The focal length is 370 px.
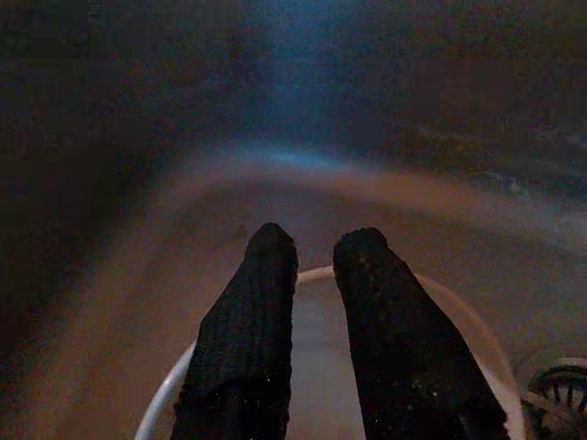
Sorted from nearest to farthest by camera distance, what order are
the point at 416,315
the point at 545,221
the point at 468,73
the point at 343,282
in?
the point at 416,315 → the point at 343,282 → the point at 468,73 → the point at 545,221

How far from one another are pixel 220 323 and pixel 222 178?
0.813ft

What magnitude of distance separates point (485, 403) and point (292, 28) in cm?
24.5

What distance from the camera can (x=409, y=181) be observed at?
0.989ft

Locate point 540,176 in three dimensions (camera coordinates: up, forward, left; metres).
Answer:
(0.030, 0.272, -0.186)

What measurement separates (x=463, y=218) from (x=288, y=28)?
0.198 metres

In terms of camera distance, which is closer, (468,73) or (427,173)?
(468,73)

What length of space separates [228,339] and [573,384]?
0.279 meters

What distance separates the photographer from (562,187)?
271 millimetres

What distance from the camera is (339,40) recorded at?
0.797 feet

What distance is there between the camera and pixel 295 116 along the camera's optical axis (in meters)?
0.287

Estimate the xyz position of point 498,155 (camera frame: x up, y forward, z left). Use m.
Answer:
(0.045, 0.272, -0.154)

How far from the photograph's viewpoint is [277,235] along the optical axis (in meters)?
0.093

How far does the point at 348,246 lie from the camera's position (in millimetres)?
88

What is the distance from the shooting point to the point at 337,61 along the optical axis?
0.828 ft

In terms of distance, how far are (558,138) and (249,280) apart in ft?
0.888

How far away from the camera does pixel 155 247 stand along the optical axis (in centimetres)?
27.1

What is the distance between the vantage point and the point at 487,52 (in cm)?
22.8

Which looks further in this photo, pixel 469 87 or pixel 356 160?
pixel 356 160

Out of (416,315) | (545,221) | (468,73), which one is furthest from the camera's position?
(545,221)

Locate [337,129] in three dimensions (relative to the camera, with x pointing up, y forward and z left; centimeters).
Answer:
(6.8, 28.8, -3.4)

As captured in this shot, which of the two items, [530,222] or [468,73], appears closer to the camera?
[468,73]

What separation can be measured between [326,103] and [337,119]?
16 millimetres
